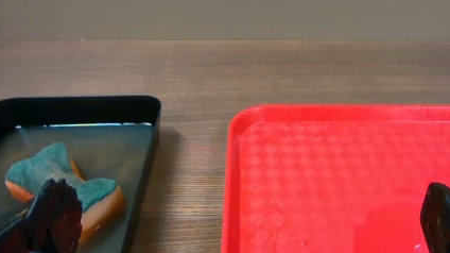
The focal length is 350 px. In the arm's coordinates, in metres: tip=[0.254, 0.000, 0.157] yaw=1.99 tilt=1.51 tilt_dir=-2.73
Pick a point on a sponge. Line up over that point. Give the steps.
Sponge: pixel (51, 164)
Where the gripper would land: below the picture
Offset right in the picture ≈ -0.164 m
Offset up in the picture ≈ 0.150 m
Picture right, in the arm's axes = (cos(yaw), sin(yaw)) = (cos(1.99), sin(1.99)) = (-0.407, 0.913)
Picture up, in the arm's axes = (-sin(yaw), cos(yaw)) = (-0.913, -0.407)
Move = offset right × picture right + offset up × picture up = -0.164 × (-0.407, 0.913) + 0.150 × (-0.913, -0.407) = (-0.070, -0.211) m
New position = tip + move = (0.254, 0.000) + (-0.070, -0.211) = (0.184, -0.211) m
Length of the move = √((-0.070)² + (-0.211)²) = 0.222 m
Already lined up (within 0.02 m)? 0.222 ≥ 0.02, so no
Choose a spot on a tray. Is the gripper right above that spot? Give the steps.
Tray: pixel (333, 165)
Where the gripper would land: below the picture
Offset right in the picture ≈ 0.088 m
Offset up in the picture ≈ 0.192 m
Picture right, in the arm's axes = (cos(yaw), sin(yaw)) = (cos(1.99), sin(1.99)) = (-0.407, 0.913)
Picture up, in the arm's axes = (-sin(yaw), cos(yaw)) = (-0.913, -0.407)
Move = offset right × picture right + offset up × picture up = 0.088 × (-0.407, 0.913) + 0.192 × (-0.913, -0.407) = (-0.211, 0.002) m
New position = tip + move = (0.254, 0.000) + (-0.211, 0.002) = (0.043, 0.002) m
Length of the move = √((-0.211)² + 0.002²) = 0.211 m
Lined up (within 0.02 m)? 0.211 ≥ 0.02, so no
